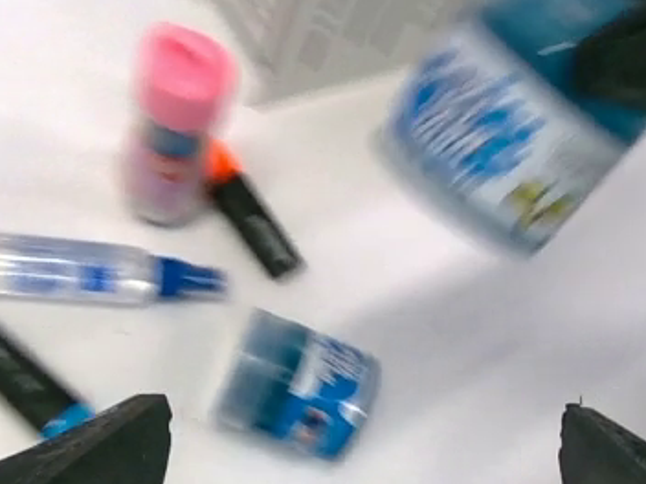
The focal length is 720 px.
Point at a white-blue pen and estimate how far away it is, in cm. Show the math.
Position in the image: (77, 270)
Endpoints: (91, 303), (96, 243)
Size in the image = √((96 − 91)² + (303 − 243)²) = 60 px
Physical size ≈ 3.3 cm
Distance = focal length × physical size ÷ size in the image = 720 × 3.3 ÷ 60 = 39.6 cm
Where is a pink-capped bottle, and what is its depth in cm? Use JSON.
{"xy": [178, 120], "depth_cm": 34.9}
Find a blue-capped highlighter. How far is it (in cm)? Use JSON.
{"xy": [13, 371], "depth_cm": 35.7}
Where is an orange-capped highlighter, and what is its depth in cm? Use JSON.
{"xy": [248, 211], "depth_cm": 44.5}
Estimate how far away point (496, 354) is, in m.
0.49
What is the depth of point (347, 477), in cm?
41.9
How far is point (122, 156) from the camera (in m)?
0.44
